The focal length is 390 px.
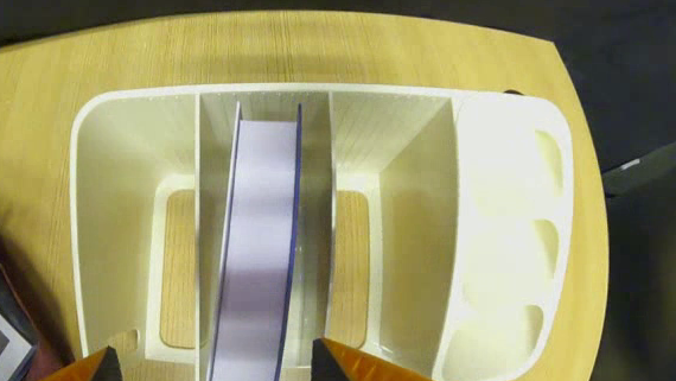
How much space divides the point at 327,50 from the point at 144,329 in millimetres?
415

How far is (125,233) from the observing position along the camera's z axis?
28.5 cm

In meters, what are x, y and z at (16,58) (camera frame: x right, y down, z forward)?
(-0.456, -0.240, 0.387)

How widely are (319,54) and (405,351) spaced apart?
1.218ft

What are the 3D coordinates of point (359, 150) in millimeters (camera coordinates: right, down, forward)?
(20, -39, 330)

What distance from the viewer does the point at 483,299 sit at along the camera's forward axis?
0.797ft

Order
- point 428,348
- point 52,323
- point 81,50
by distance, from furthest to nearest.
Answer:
point 81,50
point 52,323
point 428,348

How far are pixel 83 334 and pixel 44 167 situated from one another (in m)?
0.280

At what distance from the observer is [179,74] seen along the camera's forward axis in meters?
0.409

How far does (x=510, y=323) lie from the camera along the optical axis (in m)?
0.247

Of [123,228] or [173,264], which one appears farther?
[173,264]

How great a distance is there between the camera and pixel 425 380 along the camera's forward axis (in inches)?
4.54

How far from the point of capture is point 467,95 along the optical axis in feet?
0.789

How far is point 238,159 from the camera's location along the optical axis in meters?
0.164

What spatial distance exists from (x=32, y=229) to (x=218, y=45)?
0.347 m

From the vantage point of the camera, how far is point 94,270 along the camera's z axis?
22.5 centimetres

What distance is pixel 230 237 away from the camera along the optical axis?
0.155 metres

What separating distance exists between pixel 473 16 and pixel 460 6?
35mm

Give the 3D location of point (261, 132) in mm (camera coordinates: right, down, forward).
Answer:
(-34, -30, 169)

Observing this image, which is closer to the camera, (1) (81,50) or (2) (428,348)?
(2) (428,348)

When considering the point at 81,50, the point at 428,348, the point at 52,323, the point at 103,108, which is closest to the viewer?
the point at 103,108

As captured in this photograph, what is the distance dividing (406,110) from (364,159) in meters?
0.104

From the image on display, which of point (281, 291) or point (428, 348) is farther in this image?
point (428, 348)
